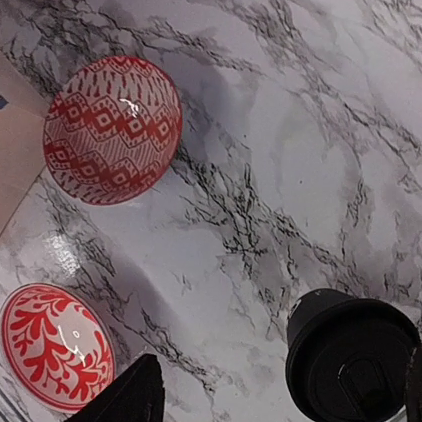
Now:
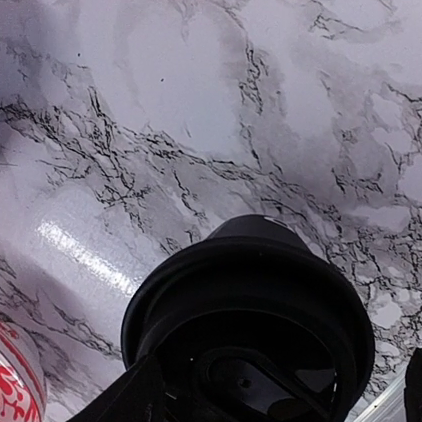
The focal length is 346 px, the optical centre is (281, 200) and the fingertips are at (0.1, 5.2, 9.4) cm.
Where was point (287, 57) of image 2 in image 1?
[380, 196]
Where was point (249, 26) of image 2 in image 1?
[364, 168]
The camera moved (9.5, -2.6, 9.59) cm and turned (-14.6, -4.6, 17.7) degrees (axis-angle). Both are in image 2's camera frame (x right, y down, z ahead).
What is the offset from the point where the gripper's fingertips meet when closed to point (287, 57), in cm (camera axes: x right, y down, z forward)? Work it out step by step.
In image 1: (380, 196)
Lens distortion: noticeable, but triangulation still works here
Without the rotation = (380, 196) rotated by (14.6, 4.6, -17.7) degrees = (396, 68)
Disparity in x = 396 − 287 = 109 px
Pixels from centre = 396 − 281 = 115 px
Depth = (focal length × move right − pixels from centre × move ahead) ÷ disparity = (346 × 9.5 − 115 × 9.59) ÷ 109 = (3287 − 1102.85) ÷ 109 = 2184.15 ÷ 109 = 20.0 cm
Right of the camera ≈ 0.3 cm
Down from the camera ≈ -8.9 cm
From the fingertips = (right, down, depth) − fingertips = (0.3, -8.9, 20.0) − (0.1, 5.2, 9.4) = (0.2, -14.1, 10.6) cm
Between the fingers? no
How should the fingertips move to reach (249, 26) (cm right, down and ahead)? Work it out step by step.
In image 1: (364, 168)
Lens distortion: noticeable, but triangulation still works here
Without the rotation = (364, 168) rotated by (14.6, 4.6, -17.7) degrees = (371, 43)
Disparity in x = 371 − 249 = 122 px
Pixels from centre = 371 − 281 = 90 px
Depth = (focal length × move right − pixels from centre × move ahead) ÷ disparity = (346 × 9.5 − 90 × 9.59) ÷ 122 = (3287 − 863.1) ÷ 122 = 2423.9 ÷ 122 = 19.9 cm
Right of the camera ≈ -2.0 cm
Down from the camera ≈ -11.0 cm
From the fingertips = (right, down, depth) − fingertips = (-2.0, -11.0, 19.9) − (0.1, 5.2, 9.4) = (-2.1, -16.2, 10.5) cm
Between the fingers? no
